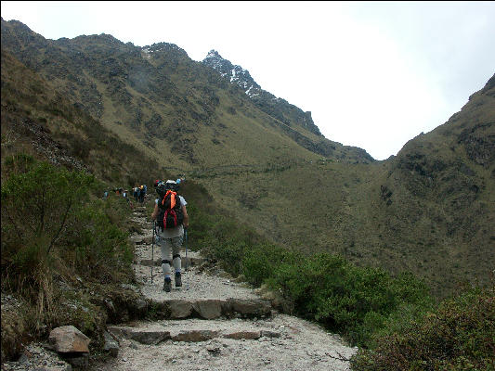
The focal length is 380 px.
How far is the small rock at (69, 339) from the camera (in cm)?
337.5
